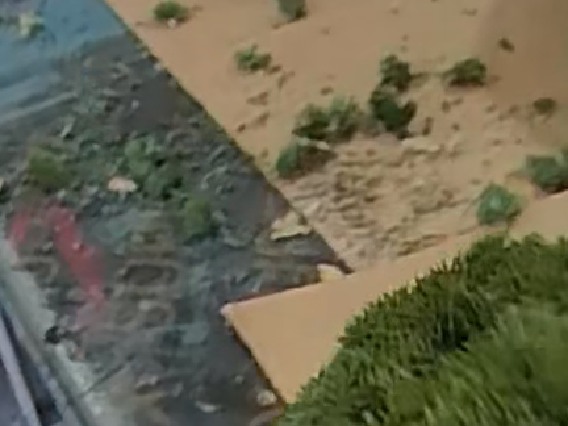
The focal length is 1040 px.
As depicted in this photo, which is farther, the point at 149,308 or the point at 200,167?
the point at 200,167

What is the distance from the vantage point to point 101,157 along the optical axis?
0.782 m

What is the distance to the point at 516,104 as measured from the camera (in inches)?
30.35

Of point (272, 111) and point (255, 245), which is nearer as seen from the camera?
point (255, 245)

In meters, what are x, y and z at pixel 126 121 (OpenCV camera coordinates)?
(-0.124, -0.072, 0.829)

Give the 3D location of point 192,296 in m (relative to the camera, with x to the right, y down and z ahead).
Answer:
(-0.057, 0.052, 0.661)

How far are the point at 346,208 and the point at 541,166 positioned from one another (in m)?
0.142

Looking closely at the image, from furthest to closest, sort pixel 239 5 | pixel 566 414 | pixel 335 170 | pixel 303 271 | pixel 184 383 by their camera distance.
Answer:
pixel 239 5, pixel 335 170, pixel 303 271, pixel 184 383, pixel 566 414

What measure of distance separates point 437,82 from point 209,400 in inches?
12.98

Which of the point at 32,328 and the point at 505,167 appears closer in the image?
the point at 32,328

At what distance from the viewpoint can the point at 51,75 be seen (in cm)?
87.3

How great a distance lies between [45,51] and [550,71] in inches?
16.82

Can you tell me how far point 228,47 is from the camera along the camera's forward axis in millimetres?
888

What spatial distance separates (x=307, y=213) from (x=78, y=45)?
358 millimetres

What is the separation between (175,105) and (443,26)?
9.81 inches

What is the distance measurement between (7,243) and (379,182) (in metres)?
0.256

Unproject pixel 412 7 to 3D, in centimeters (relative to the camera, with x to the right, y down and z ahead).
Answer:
(11.3, -18.1, 90.8)

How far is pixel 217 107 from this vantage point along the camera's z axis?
82.9 centimetres

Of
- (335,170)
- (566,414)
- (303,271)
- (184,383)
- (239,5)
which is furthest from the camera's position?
(239,5)

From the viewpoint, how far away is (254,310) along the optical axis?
64.4 centimetres

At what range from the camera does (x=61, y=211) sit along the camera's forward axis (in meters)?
0.731

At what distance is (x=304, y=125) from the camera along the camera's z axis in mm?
757

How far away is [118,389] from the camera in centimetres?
60.7
